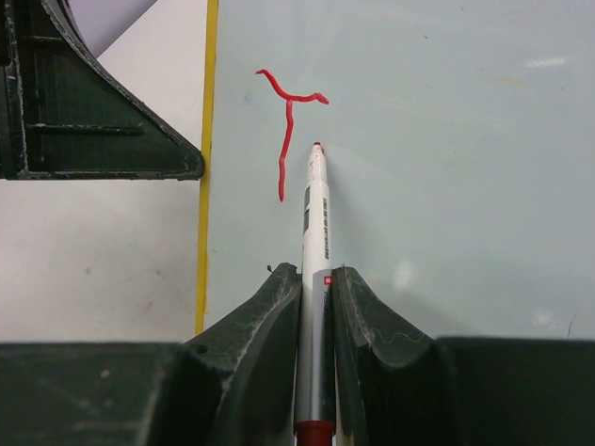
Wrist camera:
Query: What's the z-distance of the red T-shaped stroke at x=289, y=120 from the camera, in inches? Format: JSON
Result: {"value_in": 7.7}
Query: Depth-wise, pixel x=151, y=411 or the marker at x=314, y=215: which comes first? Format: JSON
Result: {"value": "pixel x=151, y=411"}
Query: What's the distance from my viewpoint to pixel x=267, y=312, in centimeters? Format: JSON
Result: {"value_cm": 9.6}
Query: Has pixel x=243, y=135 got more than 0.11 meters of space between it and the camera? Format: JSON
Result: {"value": true}
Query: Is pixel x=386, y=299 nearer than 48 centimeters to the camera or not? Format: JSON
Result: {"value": true}
